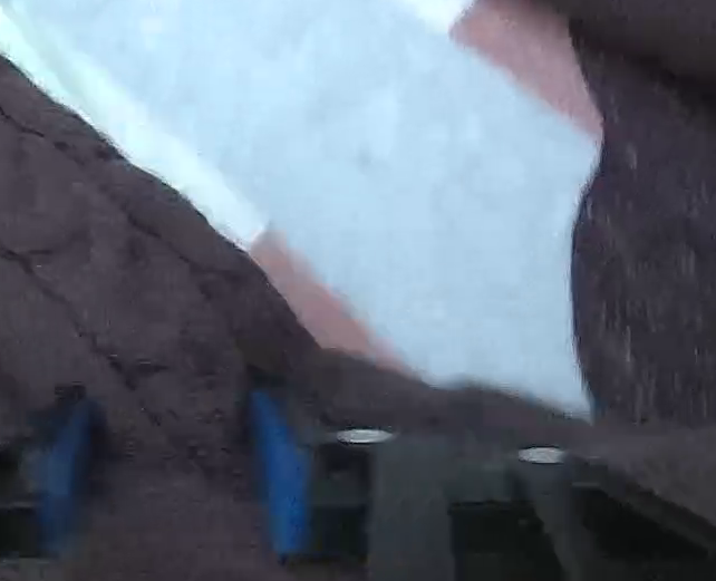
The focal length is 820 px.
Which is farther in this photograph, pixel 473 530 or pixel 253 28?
pixel 253 28

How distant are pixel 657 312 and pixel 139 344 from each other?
9.8 cm

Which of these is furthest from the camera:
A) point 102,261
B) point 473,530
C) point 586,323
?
point 586,323

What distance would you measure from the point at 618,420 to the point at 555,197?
0.046 m

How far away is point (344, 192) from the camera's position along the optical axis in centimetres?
17.4

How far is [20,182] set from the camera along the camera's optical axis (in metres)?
0.140

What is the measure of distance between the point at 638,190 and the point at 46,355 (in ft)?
0.384

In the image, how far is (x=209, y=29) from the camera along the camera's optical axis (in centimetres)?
18.7

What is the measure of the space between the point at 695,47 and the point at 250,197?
101 millimetres

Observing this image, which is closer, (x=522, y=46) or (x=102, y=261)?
(x=102, y=261)

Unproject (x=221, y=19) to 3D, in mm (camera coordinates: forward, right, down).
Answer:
(187, -31, -64)

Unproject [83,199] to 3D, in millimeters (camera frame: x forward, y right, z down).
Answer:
(136, -47, -15)

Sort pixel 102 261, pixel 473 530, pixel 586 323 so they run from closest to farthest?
pixel 473 530 < pixel 102 261 < pixel 586 323

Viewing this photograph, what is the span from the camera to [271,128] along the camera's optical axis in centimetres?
18.0

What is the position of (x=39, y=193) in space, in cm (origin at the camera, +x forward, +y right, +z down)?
(13.8, -5.6, -1.7)

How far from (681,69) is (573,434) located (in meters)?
0.076

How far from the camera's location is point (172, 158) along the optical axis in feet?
0.601

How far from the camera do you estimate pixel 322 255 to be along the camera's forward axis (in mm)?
173

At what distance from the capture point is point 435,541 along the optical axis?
0.078 metres

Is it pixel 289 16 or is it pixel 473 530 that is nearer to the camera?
pixel 473 530

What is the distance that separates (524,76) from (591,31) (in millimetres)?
19

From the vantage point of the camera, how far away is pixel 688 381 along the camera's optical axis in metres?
0.154

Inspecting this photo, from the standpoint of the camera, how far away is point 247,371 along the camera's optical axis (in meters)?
0.133
